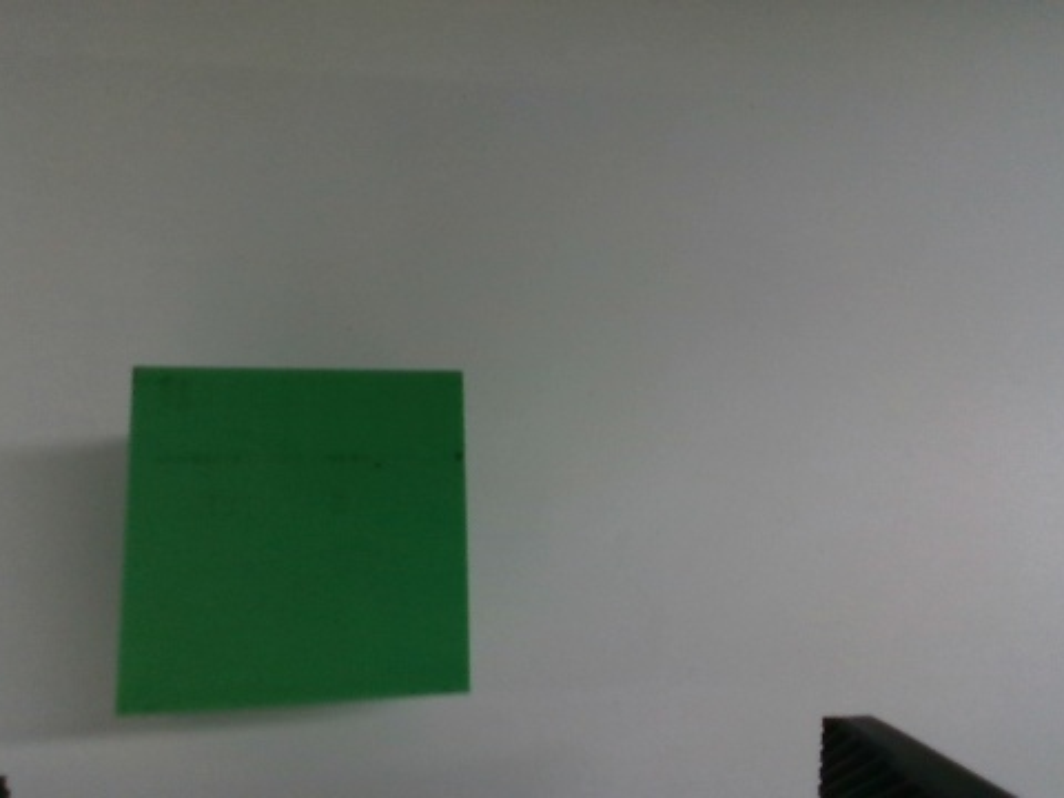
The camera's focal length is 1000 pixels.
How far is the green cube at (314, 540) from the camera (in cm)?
14.7
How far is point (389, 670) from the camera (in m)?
0.152
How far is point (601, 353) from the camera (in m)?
0.212
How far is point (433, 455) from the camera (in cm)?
15.6
